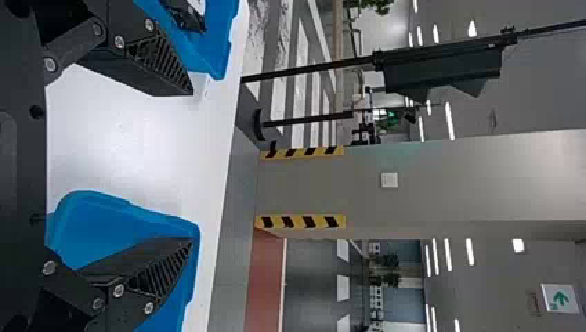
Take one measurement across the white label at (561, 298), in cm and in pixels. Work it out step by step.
Real span: about 20.5 cm
Edges: (561, 285), (561, 311)
Span in pixels = 311 - 285 = 26 px
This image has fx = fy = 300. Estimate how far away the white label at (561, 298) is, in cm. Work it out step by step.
Distance = focal length * real span / span in pixels = 300 * 20.5 / 26 = 236.5 cm
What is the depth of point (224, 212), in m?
2.128
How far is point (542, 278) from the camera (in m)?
2.942
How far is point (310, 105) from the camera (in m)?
4.974
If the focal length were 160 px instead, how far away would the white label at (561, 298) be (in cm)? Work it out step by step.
Distance = focal length * real span / span in pixels = 160 * 20.5 / 26 = 126.2 cm
